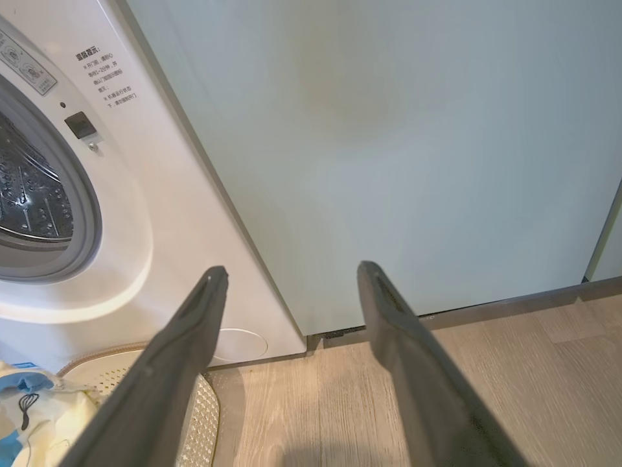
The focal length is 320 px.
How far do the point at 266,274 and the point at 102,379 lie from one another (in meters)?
0.412

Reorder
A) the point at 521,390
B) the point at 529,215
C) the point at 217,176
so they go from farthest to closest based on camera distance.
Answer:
the point at 521,390 > the point at 529,215 > the point at 217,176

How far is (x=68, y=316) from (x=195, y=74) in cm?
45.4

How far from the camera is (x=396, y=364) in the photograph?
81mm

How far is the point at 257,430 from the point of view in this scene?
50.5cm

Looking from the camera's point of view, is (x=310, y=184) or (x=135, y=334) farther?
(x=135, y=334)

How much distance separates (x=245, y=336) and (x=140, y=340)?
7.09 inches

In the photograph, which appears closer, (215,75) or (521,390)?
(215,75)

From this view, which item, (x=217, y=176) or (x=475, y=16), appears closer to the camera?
(x=475, y=16)

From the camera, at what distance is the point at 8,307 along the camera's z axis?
46.8 centimetres

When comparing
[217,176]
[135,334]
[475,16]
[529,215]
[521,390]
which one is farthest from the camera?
[135,334]

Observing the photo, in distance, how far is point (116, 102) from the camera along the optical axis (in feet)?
0.865

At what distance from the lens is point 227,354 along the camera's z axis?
0.550 m

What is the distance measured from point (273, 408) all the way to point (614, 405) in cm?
48.7

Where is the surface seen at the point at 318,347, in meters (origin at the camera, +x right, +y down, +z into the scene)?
(0.015, 0.212, 0.583)

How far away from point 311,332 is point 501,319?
12.74 inches

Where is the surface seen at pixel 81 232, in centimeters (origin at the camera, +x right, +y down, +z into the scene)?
(-28.9, -0.1, 38.0)

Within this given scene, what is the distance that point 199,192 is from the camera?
0.329m

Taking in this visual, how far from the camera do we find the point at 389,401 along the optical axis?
490 millimetres

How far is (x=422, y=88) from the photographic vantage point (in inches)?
10.81

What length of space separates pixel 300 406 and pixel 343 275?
253 millimetres

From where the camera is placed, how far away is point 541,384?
18.05 inches

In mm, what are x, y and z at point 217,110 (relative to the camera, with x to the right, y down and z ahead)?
(-83, -109, 276)
